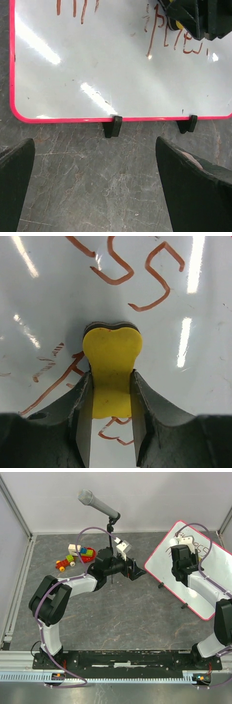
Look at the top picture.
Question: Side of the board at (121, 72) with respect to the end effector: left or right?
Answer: Right.

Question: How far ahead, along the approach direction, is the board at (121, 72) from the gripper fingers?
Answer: About 0.154m.

